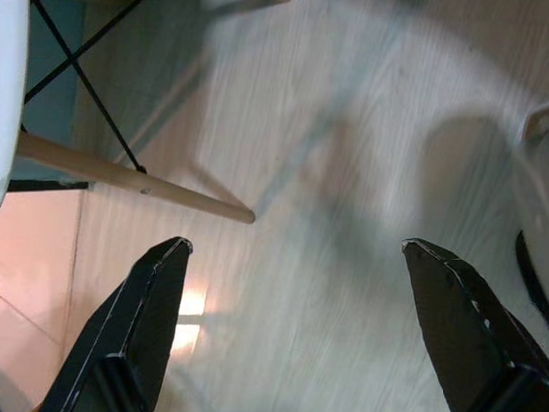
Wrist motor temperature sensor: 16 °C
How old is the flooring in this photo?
The age of the flooring cannot be determined from the photo.
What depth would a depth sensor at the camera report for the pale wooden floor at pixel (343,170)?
506mm.
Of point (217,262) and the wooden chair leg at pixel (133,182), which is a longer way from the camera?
Point (217,262).
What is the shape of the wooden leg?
The wooden leg is a long, slender rod with a rounded profile.
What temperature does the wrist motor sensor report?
16 °C
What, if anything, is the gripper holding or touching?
The gripper is not holding or touching anything.
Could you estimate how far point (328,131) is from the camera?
513mm.
